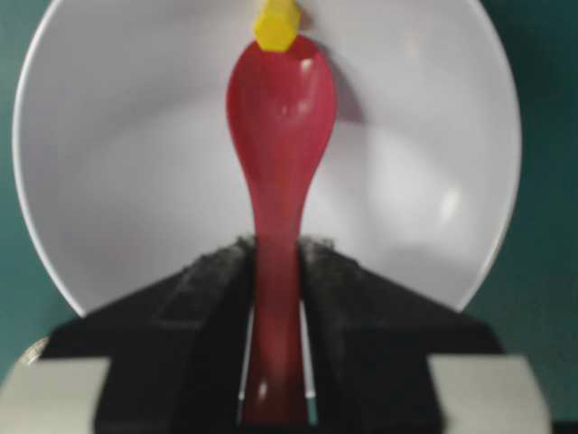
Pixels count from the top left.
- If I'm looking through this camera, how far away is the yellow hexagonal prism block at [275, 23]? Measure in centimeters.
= 18.7
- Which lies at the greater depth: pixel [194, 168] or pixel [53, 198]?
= pixel [194, 168]
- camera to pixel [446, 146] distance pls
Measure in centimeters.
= 19.8
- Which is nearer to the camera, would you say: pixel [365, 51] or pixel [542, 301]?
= pixel [365, 51]
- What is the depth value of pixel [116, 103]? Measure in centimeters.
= 22.0
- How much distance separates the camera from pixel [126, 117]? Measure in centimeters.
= 22.4
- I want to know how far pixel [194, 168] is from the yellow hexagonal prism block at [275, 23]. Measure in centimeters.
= 7.3
